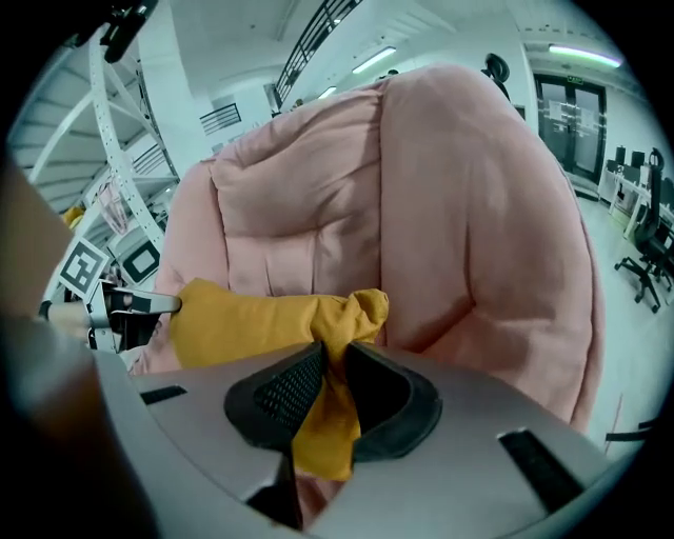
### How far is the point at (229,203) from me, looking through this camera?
Around 26.4 centimeters

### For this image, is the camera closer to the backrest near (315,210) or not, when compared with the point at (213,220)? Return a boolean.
True

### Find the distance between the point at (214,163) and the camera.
Around 27.7 centimeters

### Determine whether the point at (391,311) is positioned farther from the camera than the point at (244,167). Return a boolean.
False

